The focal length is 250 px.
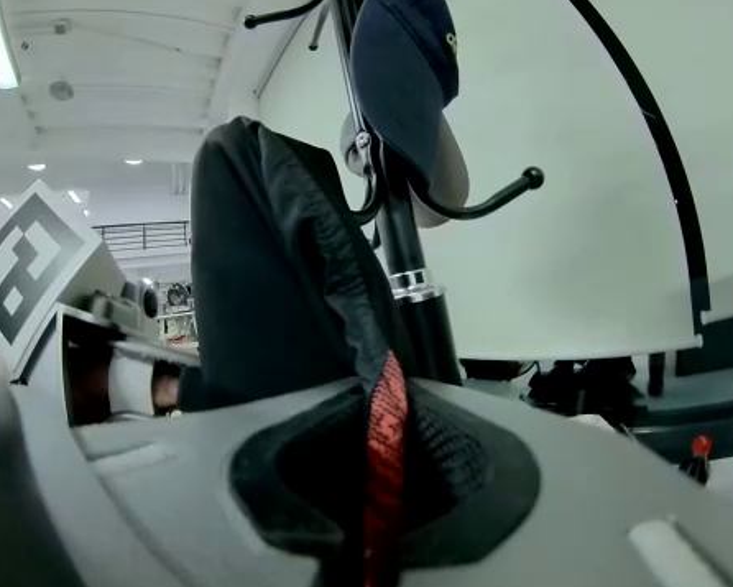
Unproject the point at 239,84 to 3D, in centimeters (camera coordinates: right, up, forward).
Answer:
(-101.4, 151.9, 138.5)

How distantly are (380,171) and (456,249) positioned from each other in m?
0.420

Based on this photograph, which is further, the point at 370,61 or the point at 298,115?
the point at 298,115

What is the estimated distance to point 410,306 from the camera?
0.178 metres

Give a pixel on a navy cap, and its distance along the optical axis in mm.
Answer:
[406, 51], 114 mm

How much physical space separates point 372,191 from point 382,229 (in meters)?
0.030

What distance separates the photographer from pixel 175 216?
6.017m

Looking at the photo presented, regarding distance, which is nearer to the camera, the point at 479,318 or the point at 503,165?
the point at 503,165

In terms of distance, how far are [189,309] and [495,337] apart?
2.955m

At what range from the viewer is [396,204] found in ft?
0.578

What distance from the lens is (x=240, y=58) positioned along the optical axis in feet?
3.844

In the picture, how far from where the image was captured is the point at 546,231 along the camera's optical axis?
38.3cm

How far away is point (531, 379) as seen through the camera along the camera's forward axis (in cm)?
75.6

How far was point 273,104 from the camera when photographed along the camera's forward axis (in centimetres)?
125.4

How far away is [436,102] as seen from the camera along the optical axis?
14.0cm

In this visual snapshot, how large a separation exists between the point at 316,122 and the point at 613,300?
115.6 cm

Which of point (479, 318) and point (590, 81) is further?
point (479, 318)

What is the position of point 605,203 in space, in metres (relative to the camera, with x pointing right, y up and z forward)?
(0.403, 0.139, 0.290)
